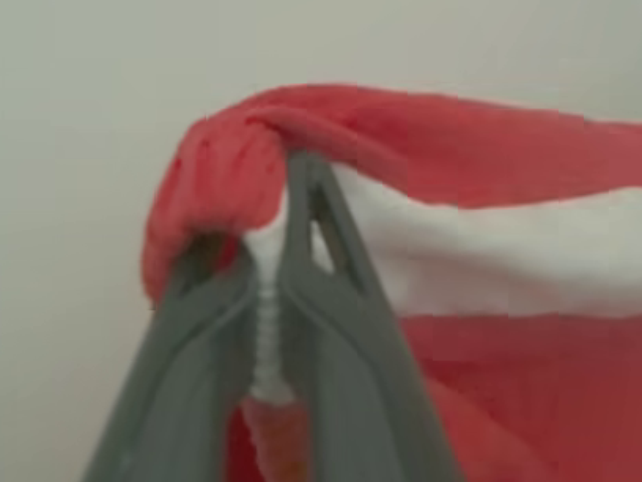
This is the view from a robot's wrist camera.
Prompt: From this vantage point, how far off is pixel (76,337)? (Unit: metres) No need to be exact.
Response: 0.25 m

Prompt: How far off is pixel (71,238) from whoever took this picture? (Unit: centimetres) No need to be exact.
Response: 25 cm

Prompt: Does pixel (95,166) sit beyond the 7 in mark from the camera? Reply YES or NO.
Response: YES

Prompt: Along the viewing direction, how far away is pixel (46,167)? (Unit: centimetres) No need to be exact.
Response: 24 cm

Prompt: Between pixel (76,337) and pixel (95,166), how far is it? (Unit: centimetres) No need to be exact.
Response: 6 cm

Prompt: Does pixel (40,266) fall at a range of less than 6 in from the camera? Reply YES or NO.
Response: NO

